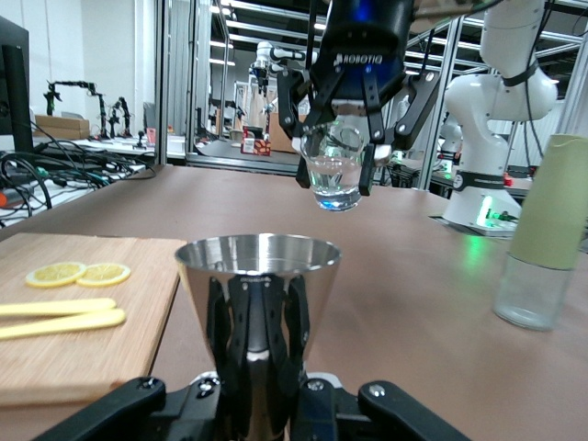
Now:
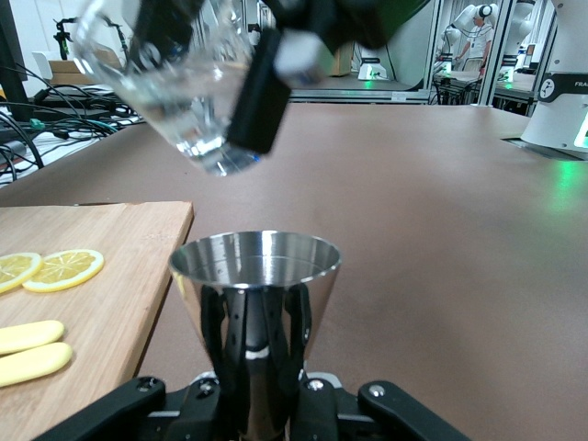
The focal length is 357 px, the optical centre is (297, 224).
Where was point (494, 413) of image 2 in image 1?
[382, 363]
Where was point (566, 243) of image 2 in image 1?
[453, 286]
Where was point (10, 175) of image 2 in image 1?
[25, 212]
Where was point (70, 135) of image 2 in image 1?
[68, 184]
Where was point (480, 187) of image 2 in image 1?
[404, 248]
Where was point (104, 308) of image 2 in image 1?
[137, 297]
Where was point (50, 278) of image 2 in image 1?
[95, 278]
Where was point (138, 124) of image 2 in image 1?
[126, 180]
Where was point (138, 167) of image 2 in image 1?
[135, 214]
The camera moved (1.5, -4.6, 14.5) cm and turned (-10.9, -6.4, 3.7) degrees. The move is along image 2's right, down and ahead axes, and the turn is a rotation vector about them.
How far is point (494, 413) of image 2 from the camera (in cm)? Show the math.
In image 1: (382, 363)
Lens distortion: small
Corrected for the turn = (382, 363) rotated by (10.9, 6.4, -3.7) degrees = (426, 286)
Parallax in y = 286 − 413 = -127 px
Pixels from centre = 286 − 224 = 62 px
Depth = (focal length × move down − pixels from centre × move ahead) / parallax = (357 × (-4.6) − 62 × 14.5) / (-127) = (-1642.2 − 899) / (-127) = -2541.2 / (-127) = 20.0 cm
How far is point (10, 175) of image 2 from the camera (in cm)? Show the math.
In image 1: (25, 212)
Lens distortion: small
Corrected for the turn = (25, 212) rotated by (10.9, 6.4, -3.7) degrees = (77, 162)
Parallax in x = 77 − 10 = 67 px
Pixels from centre = 77 − 297 = -220 px
Depth = (focal length × move right − pixels from centre × move ahead) / parallax = (357 × 1.5 − (-220) × 14.5) / 67 = (535.5 − (-3190)) / 67 = 3725.5 / 67 = 55.6 cm
